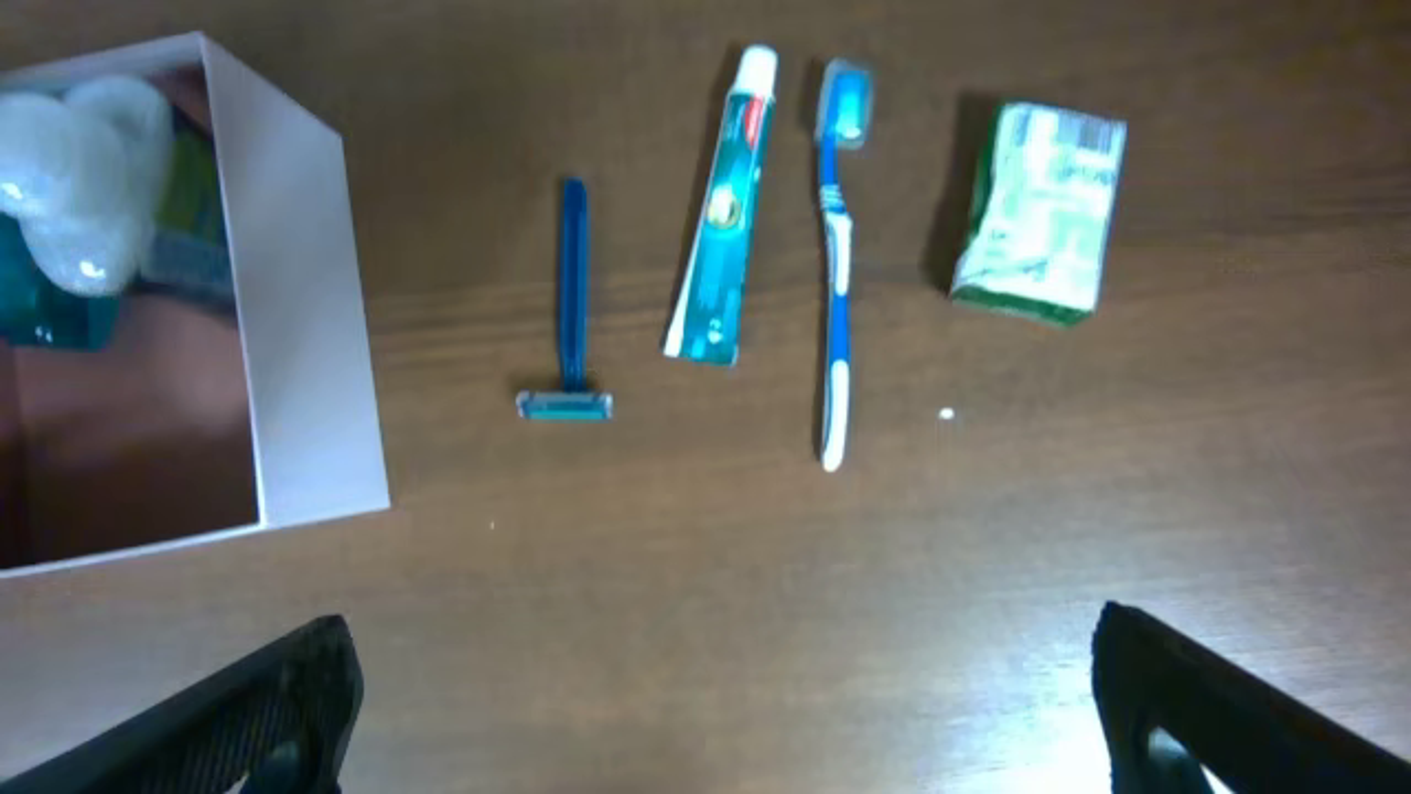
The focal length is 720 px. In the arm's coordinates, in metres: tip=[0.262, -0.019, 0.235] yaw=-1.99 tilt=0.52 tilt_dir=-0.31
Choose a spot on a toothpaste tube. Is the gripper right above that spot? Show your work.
Toothpaste tube: pixel (702, 331)
Spot straight below the gripper: (733, 517)
Error right in the image ≈ -0.014 m
Error up in the image ≈ 0.086 m
Image right, in the arm's axes = (cos(yaw), sin(yaw)) = (cos(-1.99), sin(-1.99)) = (-0.407, -0.913)
Image up, in the arm's axes = (-sin(yaw), cos(yaw)) = (0.913, -0.407)
Move = error right * image right + error up * image up = -0.014 * (-0.407, -0.913) + 0.086 * (0.913, -0.407) = (0.084, -0.022) m
Goal = tip + move = (0.262, -0.019) + (0.084, -0.022) = (0.346, -0.041) m
Length of the move = sqrt(0.084^2 + (-0.022)^2) = 0.087 m
Lined up (within 0.02 m)? 0.087 >= 0.02, so no
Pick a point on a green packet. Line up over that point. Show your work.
Green packet: pixel (1050, 166)
Spot straight below the gripper: (733, 517)
Error right in the image ≈ 0.136 m
Error up in the image ≈ 0.154 m
Image right, in the arm's axes = (cos(yaw), sin(yaw)) = (cos(-1.99), sin(-1.99)) = (-0.407, -0.913)
Image up, in the arm's axes = (-sin(yaw), cos(yaw)) = (0.913, -0.407)
Move = error right * image right + error up * image up = 0.136 * (-0.407, -0.913) + 0.154 * (0.913, -0.407) = (0.085, -0.187) m
Goal = tip + move = (0.262, -0.019) + (0.085, -0.187) = (0.347, -0.206) m
Length of the move = sqrt(0.085^2 + (-0.187)^2) = 0.205 m
Lined up already (within 0.02 m)? 0.205 >= 0.02, so no
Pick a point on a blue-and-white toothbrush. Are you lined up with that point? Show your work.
Blue-and-white toothbrush: pixel (845, 98)
Spot straight below the gripper: (733, 517)
Error right in the image ≈ 0.051 m
Error up in the image ≈ 0.195 m
Image right, in the arm's axes = (cos(yaw), sin(yaw)) = (cos(-1.99), sin(-1.99)) = (-0.407, -0.913)
Image up, in the arm's axes = (-sin(yaw), cos(yaw)) = (0.913, -0.407)
Move = error right * image right + error up * image up = 0.051 * (-0.407, -0.913) + 0.195 * (0.913, -0.407) = (0.157, -0.126) m
Goal = tip + move = (0.262, -0.019) + (0.157, -0.126) = (0.419, -0.145) m
Length of the move = sqrt(0.157^2 + (-0.126)^2) = 0.201 m
Lined up (within 0.02 m)? 0.201 >= 0.02, so no
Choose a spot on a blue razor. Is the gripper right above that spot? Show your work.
Blue razor: pixel (576, 404)
Spot straight below the gripper: (733, 517)
Error right in the image ≈ -0.072 m
Error up in the image ≈ 0.051 m
Image right, in the arm's axes = (cos(yaw), sin(yaw)) = (cos(-1.99), sin(-1.99)) = (-0.407, -0.913)
Image up, in the arm's axes = (-sin(yaw), cos(yaw)) = (0.913, -0.407)
Move = error right * image right + error up * image up = -0.072 * (-0.407, -0.913) + 0.051 * (0.913, -0.407) = (0.076, 0.045) m
Goal = tip + move = (0.262, -0.019) + (0.076, 0.045) = (0.338, 0.026) m
Length of the move = sqrt(0.076^2 + 0.045^2) = 0.088 m
Lined up (within 0.02 m)? 0.088 >= 0.02, so no
